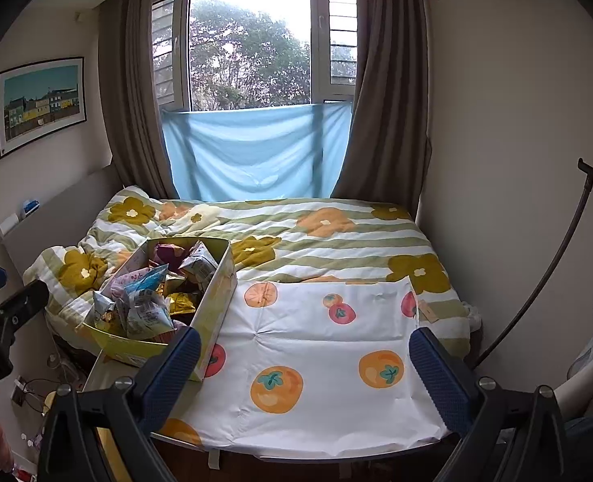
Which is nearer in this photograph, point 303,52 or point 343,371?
point 343,371

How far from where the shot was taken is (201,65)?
128.9cm

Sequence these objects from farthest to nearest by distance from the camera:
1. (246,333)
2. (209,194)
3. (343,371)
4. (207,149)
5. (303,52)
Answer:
1. (209,194)
2. (207,149)
3. (303,52)
4. (246,333)
5. (343,371)

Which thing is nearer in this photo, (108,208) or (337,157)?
(108,208)

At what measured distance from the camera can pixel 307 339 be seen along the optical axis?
1.508ft

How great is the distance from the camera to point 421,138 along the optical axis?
4.052 feet

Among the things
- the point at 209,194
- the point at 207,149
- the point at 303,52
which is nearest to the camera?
the point at 303,52

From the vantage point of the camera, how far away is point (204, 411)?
12.62 inches

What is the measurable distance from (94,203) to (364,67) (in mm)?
1782

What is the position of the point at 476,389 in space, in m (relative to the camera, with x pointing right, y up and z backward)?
(0.065, -0.052, -0.059)

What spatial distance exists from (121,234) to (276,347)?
1.089m

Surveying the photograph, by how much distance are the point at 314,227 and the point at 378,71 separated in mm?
959

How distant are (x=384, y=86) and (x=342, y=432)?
1.498m

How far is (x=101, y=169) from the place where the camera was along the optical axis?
4.115ft

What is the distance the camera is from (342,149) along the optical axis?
157.1cm

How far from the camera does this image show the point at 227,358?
0.419m

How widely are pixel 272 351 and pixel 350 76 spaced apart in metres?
1.626

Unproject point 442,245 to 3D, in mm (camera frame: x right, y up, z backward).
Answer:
(756, -10, -1130)

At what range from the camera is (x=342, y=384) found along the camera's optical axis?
36.9 centimetres

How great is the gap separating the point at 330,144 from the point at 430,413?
5.144 feet

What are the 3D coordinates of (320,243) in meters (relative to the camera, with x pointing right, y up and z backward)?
(0.104, -0.010, -1.092)

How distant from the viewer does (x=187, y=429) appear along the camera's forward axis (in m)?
0.285

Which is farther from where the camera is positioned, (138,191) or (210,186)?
(210,186)
